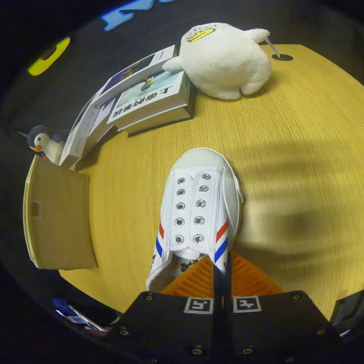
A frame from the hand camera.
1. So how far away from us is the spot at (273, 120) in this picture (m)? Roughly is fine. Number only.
0.21
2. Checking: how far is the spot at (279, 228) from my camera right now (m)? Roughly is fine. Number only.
0.17
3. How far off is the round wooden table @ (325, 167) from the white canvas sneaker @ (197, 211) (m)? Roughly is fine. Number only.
0.18
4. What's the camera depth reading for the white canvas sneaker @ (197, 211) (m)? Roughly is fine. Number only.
0.14
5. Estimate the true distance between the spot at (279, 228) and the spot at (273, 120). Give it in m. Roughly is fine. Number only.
0.18
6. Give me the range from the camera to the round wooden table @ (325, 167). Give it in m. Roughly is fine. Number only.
0.15
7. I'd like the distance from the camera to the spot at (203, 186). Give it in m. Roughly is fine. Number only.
0.15
